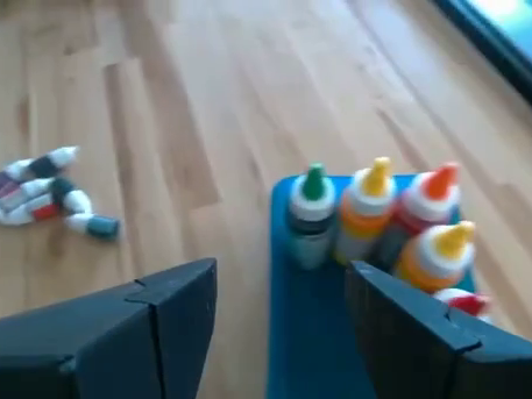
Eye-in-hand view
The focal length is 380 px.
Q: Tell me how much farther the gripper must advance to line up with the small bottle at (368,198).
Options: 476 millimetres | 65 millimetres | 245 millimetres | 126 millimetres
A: 126 millimetres
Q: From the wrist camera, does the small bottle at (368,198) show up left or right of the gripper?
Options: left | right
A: right
